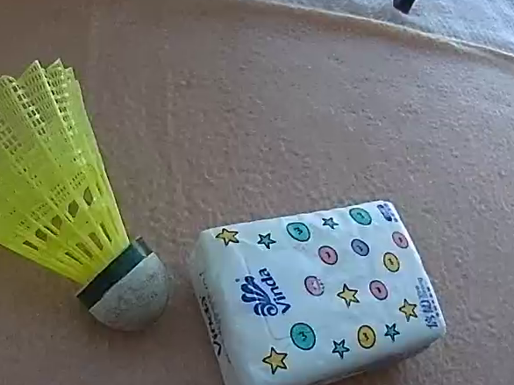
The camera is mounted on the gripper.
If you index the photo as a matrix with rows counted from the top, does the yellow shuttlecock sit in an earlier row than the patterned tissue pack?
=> yes
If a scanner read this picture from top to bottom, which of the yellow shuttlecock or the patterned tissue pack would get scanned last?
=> the patterned tissue pack
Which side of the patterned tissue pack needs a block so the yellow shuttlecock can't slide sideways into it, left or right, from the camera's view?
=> left
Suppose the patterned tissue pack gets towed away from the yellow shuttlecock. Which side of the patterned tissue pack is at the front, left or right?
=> right
